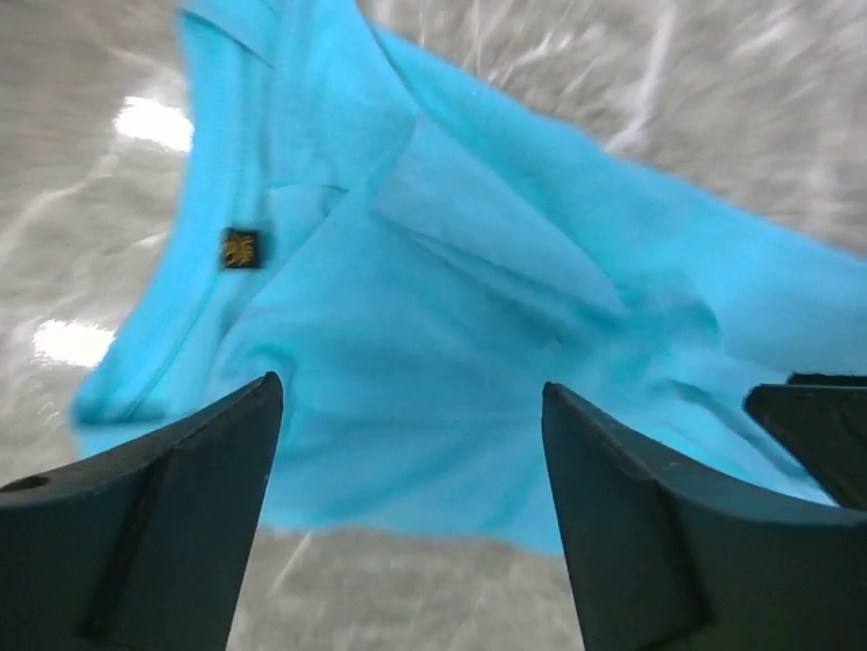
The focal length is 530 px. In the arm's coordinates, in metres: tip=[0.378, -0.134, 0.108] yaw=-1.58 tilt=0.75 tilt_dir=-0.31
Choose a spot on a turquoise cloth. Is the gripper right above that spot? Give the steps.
Turquoise cloth: pixel (465, 257)
Spot straight below the gripper: (369, 339)
Offset right in the picture ~ 0.042 m
Offset up in the picture ~ 0.034 m
Picture right, in the arm's axes = (cos(yaw), sin(yaw)) = (cos(-1.58), sin(-1.58)) = (-0.009, -1.000)
Picture up, in the arm's axes = (-sin(yaw), cos(yaw)) = (1.000, -0.009)
Move = offset right * picture right + offset up * picture up = 0.042 * (-0.009, -1.000) + 0.034 * (1.000, -0.009) = (0.034, -0.042) m
Target = tip + move = (0.378, -0.134) + (0.034, -0.042) = (0.412, -0.176) m
Distance to move = sqrt(0.034**2 + (-0.042)**2) = 0.054 m
Lined up (within 0.02 m)? 0.054 >= 0.02, so no
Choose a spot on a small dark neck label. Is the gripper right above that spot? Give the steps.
Small dark neck label: pixel (241, 244)
Spot straight below the gripper: (369, 339)
Offset right in the picture ~ -0.049 m
Offset up in the picture ~ 0.040 m
Picture right, in the arm's axes = (cos(yaw), sin(yaw)) = (cos(-1.58), sin(-1.58)) = (-0.009, -1.000)
Picture up, in the arm's axes = (-sin(yaw), cos(yaw)) = (1.000, -0.009)
Move = offset right * picture right + offset up * picture up = -0.049 * (-0.009, -1.000) + 0.040 * (1.000, -0.009) = (0.040, 0.049) m
Target = tip + move = (0.378, -0.134) + (0.040, 0.049) = (0.418, -0.085) m
Distance to move = sqrt(0.040**2 + 0.049**2) = 0.063 m
Lined up (within 0.02 m)? 0.063 >= 0.02, so no
